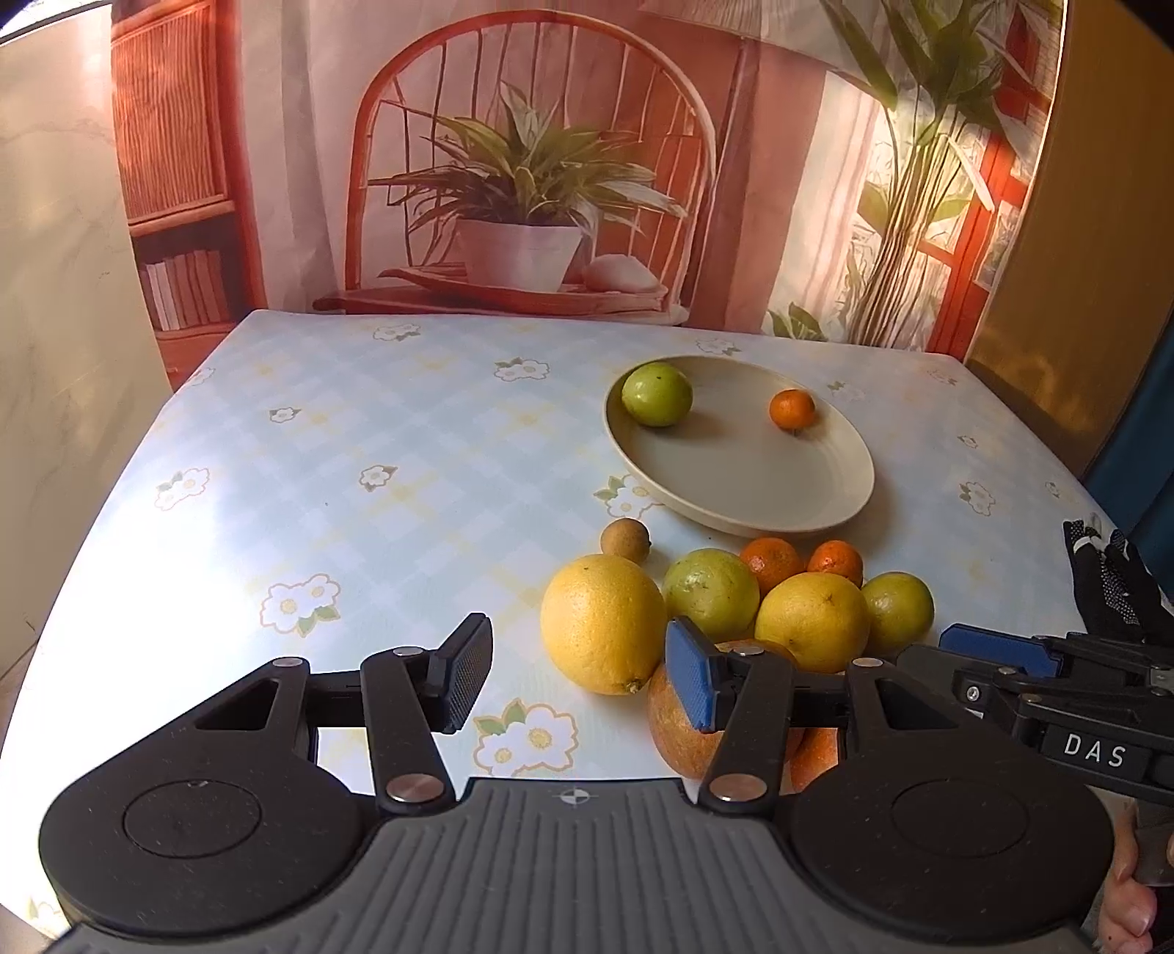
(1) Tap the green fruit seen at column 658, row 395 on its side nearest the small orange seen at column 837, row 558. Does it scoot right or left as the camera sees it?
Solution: left
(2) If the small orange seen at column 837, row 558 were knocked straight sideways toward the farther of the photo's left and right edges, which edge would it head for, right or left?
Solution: left
